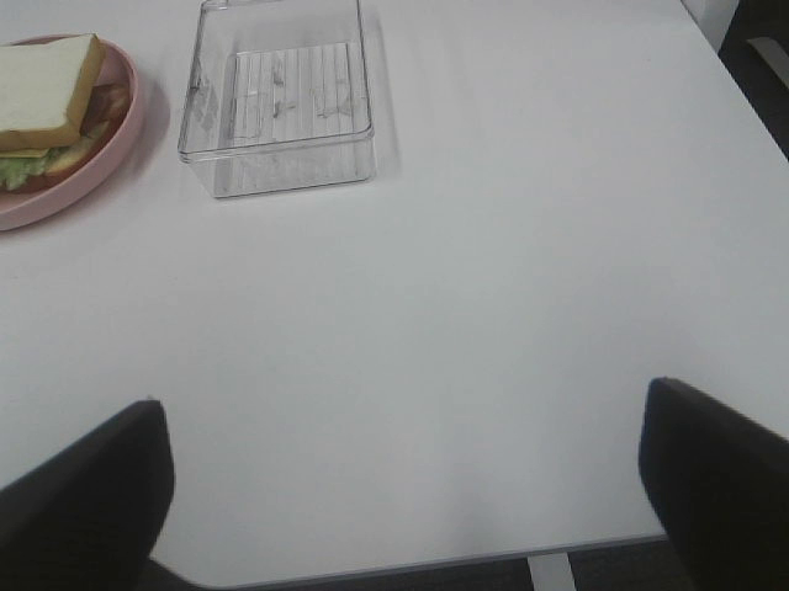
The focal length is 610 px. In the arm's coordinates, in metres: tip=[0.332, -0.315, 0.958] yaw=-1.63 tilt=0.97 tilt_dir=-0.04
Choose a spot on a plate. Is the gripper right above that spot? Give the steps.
Plate: at (20, 209)
Going straight down, the gripper lands at: (394, 589)
Error right in the image ≈ -0.250 m
Error up in the image ≈ 0.232 m
Image right, in the arm's axes = (cos(yaw), sin(yaw)) = (cos(-1.63), sin(-1.63)) = (-0.059, -0.998)
Image up, in the arm's axes = (-sin(yaw), cos(yaw)) = (0.998, -0.059)
Move = error right × image right + error up × image up = -0.250 × (-0.059, -0.998) + 0.232 × (0.998, -0.059) = (0.246, 0.236) m
New position = tip + move = (0.332, -0.315) + (0.246, 0.236) = (0.578, -0.079) m
Distance to move = √(0.246² + 0.236²) = 0.341 m
Lined up (within 0.02 m)? 0.341 ≥ 0.02, so no
